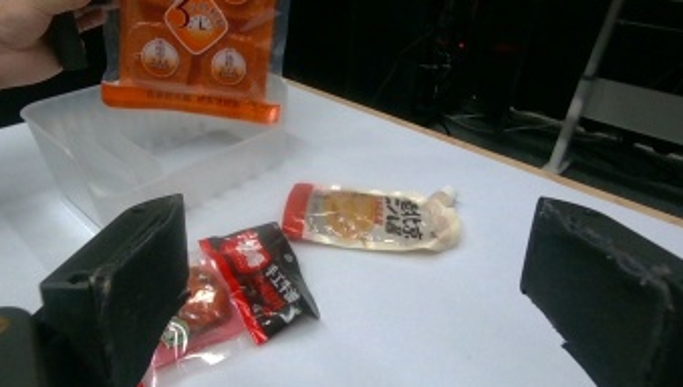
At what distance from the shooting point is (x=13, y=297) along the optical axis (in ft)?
1.038

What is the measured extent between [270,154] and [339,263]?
0.538 feet

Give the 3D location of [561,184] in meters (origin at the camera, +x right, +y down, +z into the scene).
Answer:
(0.245, -0.010, 0.508)

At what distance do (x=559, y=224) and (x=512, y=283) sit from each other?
1.014ft

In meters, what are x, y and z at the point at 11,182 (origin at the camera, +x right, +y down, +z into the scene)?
(-0.353, -0.012, 0.442)

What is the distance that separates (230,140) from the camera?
1.794 ft

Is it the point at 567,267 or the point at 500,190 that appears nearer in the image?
the point at 567,267

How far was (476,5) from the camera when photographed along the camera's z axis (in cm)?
203.0

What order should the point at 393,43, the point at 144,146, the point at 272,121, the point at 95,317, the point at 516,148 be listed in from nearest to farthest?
the point at 95,317, the point at 272,121, the point at 144,146, the point at 393,43, the point at 516,148

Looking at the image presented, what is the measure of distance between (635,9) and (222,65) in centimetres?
168.6

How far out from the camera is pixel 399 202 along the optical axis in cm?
43.5

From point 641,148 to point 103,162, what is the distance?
222.1 cm

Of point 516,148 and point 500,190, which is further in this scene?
point 516,148

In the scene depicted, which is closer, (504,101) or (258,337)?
(258,337)

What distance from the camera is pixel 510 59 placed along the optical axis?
2.061m

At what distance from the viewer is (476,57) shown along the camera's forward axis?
7.030 feet

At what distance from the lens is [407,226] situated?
406mm

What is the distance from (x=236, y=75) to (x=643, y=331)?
16.71 inches

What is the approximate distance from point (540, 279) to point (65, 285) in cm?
8.6

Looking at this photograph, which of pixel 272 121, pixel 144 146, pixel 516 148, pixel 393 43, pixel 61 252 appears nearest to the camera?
pixel 61 252

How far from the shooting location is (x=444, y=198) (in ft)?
1.448

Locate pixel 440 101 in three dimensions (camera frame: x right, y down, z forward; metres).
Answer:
(0.461, -0.432, 2.108)

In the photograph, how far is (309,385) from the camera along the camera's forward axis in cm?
27.8
